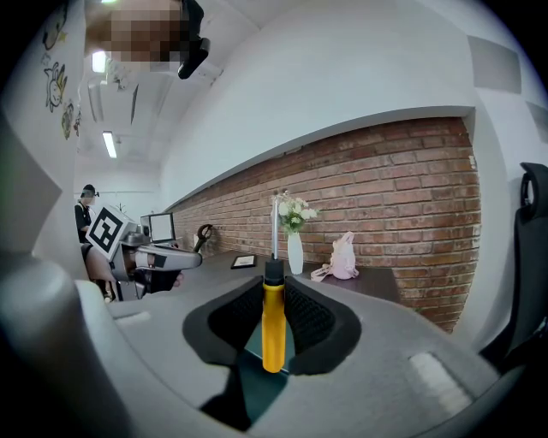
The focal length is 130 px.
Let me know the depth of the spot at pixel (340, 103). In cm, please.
42.2 cm
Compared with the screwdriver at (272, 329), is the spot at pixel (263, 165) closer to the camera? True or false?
false
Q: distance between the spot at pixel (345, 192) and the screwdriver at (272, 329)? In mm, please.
637 mm
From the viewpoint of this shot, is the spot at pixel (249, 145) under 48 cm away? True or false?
false
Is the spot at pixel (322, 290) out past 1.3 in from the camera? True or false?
true
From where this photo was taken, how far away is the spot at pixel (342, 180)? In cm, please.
58.9 cm
